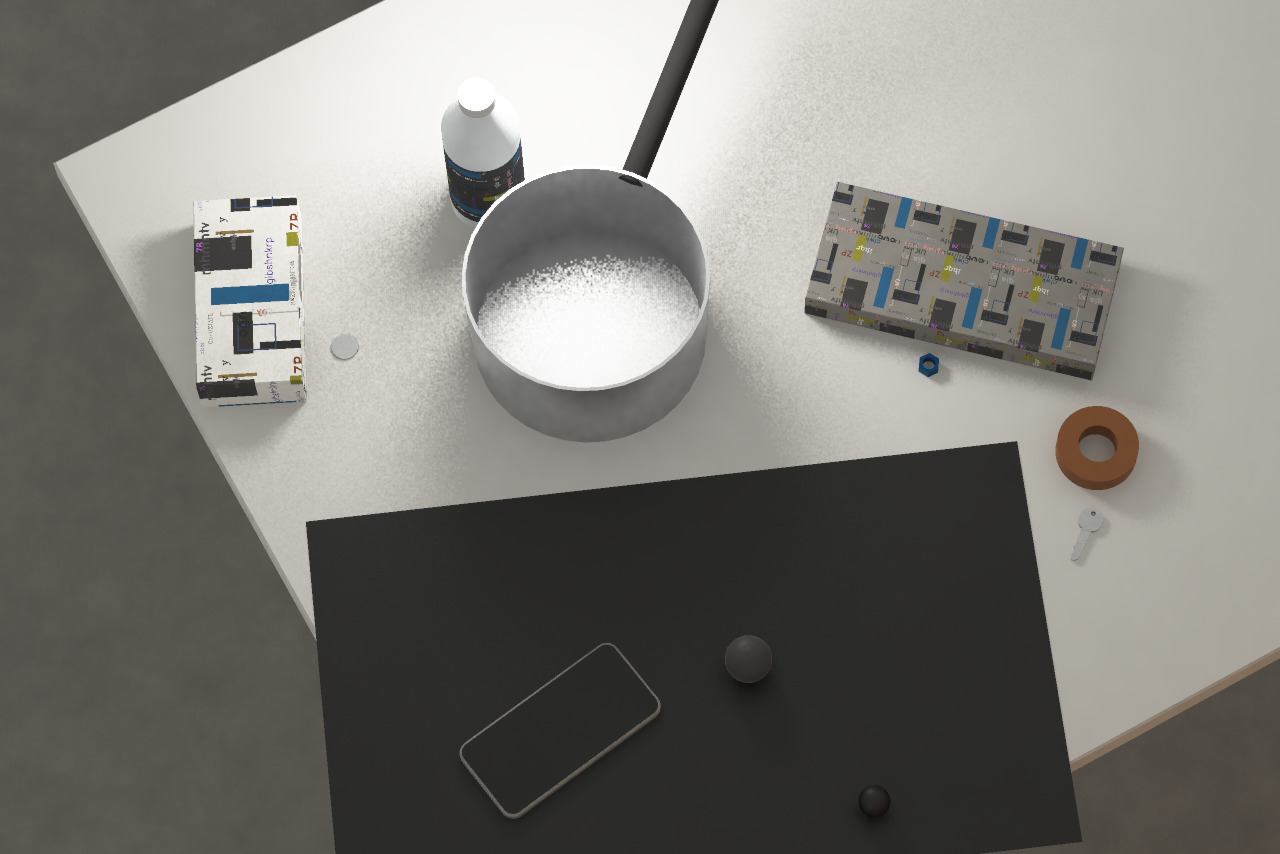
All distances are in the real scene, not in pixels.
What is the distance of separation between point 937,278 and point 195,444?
123.6cm

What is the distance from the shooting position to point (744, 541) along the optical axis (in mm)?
3296

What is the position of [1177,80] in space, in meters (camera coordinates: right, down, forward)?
(0.457, -0.295, 3.450)

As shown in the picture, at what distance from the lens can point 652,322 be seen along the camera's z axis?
3.37 metres

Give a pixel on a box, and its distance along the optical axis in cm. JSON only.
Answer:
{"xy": [249, 301], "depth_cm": 333.7}

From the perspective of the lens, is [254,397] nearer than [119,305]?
Yes

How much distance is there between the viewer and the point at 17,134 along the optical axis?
4.49 m

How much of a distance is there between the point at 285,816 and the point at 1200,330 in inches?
49.70

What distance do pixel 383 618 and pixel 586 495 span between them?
195 mm

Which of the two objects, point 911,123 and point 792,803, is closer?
point 792,803

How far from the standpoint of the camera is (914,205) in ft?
11.07

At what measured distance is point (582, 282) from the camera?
338.3 centimetres

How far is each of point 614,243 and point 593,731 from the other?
1.412ft

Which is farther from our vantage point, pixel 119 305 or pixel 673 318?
pixel 119 305

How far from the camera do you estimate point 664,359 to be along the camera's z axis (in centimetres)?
335.5

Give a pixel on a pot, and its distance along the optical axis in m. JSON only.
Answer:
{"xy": [594, 284], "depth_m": 3.382}

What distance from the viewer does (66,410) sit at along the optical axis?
436.0 centimetres

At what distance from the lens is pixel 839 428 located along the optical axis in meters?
3.33

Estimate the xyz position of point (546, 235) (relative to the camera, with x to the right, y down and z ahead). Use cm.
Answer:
(-7.8, -16.0, 339.4)
